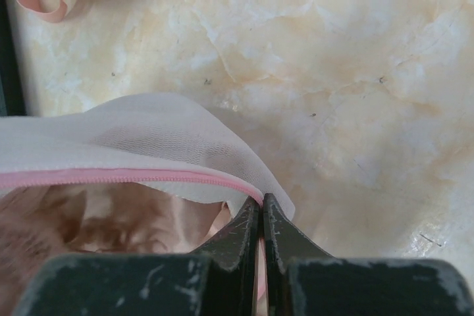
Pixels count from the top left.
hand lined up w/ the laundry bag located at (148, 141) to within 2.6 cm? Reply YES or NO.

NO.

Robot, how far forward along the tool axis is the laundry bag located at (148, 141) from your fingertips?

0.006 m.

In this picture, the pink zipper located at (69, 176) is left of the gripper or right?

Left.

